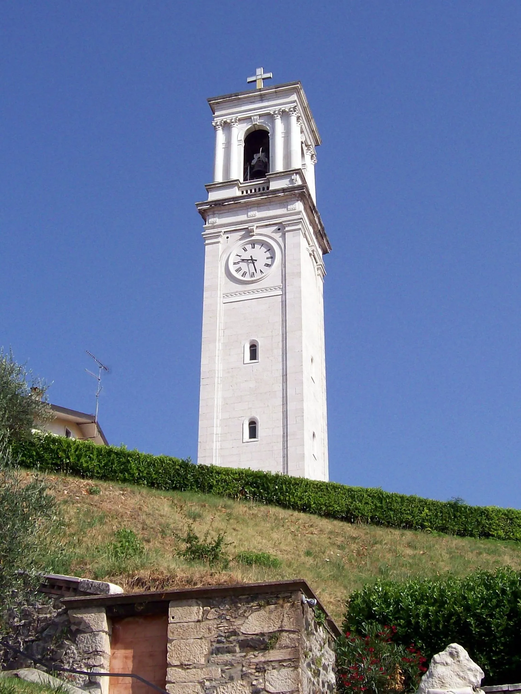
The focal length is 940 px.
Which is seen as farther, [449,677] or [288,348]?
[288,348]

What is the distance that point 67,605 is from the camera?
53.7 feet

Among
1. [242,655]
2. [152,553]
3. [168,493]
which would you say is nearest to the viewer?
[242,655]

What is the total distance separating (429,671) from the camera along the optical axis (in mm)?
15945

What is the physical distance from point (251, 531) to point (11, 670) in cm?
1512

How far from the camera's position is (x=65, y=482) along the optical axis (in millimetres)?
31719

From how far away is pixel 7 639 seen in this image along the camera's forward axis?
16.6 m

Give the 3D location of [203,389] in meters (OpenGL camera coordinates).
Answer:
(-2.73, -2.01, -44.97)

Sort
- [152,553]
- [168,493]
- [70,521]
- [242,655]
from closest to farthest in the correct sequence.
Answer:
[242,655], [152,553], [70,521], [168,493]

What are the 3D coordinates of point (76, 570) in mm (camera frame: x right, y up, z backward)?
(-3669, -4451, -18812)

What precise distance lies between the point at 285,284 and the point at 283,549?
790 inches

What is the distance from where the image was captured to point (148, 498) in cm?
3238

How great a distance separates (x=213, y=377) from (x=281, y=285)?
19.3 ft

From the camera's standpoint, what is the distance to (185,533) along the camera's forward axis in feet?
92.2

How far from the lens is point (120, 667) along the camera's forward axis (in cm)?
1592

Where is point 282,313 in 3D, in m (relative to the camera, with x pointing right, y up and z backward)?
(1.10, 1.64, -46.09)

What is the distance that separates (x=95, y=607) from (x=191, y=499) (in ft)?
56.9

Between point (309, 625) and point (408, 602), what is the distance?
11.9 ft

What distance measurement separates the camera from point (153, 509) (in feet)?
101

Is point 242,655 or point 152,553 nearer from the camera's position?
point 242,655

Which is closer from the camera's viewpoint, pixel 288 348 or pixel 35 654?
pixel 35 654

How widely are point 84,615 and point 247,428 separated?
27370 mm

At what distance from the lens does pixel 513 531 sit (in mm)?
38188
